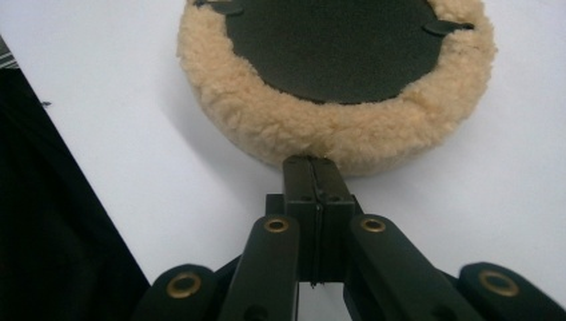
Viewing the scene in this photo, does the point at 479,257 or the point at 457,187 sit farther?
the point at 457,187

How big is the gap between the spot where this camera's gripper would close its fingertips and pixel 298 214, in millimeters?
38

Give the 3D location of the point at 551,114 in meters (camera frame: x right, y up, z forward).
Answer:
(0.131, 0.022, 0.140)

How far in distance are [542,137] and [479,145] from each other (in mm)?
30

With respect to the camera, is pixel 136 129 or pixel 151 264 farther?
pixel 136 129

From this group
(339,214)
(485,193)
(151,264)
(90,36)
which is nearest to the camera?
(339,214)

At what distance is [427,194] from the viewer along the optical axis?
0.362ft

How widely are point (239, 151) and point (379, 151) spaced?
5.0 centimetres

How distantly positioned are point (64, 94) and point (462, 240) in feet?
0.58

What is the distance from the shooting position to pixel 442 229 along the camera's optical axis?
0.11m

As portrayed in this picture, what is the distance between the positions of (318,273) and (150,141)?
8.9 centimetres

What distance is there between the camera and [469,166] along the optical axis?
0.13 meters

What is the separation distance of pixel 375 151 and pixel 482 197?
6.1cm

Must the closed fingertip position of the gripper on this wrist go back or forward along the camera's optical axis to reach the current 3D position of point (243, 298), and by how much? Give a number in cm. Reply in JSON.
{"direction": "back", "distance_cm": 6.3}

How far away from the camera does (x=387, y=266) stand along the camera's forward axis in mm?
56

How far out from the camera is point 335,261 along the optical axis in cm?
7.7

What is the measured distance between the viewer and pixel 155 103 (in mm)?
132

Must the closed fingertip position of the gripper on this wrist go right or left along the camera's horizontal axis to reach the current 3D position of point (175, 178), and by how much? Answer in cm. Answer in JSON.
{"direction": "left", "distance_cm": 5.2}

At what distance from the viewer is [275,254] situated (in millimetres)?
60

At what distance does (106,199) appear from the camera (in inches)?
4.39

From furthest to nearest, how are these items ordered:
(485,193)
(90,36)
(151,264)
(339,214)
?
(90,36) > (485,193) > (151,264) > (339,214)

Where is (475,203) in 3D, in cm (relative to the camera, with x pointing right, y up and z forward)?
(8.1, -1.8, 12.1)

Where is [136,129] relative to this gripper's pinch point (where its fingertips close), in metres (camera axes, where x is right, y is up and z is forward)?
(-0.072, 0.020, 0.013)

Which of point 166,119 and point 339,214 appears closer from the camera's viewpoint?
point 339,214

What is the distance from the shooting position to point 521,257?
11.0 centimetres

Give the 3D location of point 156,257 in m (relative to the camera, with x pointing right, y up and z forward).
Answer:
(-0.045, -0.035, 0.104)

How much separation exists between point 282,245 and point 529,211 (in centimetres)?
11.6
